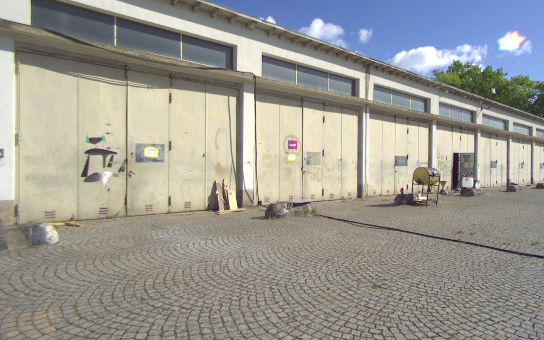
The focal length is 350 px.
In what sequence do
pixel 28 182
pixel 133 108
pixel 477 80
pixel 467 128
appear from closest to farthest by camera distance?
pixel 28 182
pixel 133 108
pixel 467 128
pixel 477 80

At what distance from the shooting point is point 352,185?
47.1ft

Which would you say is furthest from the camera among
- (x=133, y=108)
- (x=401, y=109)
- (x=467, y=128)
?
(x=467, y=128)

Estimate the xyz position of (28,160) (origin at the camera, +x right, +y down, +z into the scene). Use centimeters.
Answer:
(-514, -20, 760)

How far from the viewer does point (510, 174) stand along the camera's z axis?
25.8m

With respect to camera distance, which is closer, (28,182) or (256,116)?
(28,182)

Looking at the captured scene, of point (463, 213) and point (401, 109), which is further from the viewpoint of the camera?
point (401, 109)

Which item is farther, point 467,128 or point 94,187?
point 467,128

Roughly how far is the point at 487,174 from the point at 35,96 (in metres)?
25.1

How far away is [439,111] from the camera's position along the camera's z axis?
1859cm

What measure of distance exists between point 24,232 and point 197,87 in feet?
18.8

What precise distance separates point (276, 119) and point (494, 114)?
19.4 meters

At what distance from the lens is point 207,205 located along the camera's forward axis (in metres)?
10.2

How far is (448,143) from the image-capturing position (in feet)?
64.2

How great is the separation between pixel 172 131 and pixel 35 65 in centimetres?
326

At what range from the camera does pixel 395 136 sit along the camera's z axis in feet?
53.3

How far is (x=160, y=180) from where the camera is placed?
9.39 m

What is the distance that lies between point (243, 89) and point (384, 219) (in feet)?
18.2

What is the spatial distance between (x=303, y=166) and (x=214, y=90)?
4.15m

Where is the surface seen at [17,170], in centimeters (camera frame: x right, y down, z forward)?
(-531, 1, 753)

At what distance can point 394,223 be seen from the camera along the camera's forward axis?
8.44 m

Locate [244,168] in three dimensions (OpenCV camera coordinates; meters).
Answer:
(-0.84, -0.05, 10.87)

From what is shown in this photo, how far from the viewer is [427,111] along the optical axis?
1816 centimetres
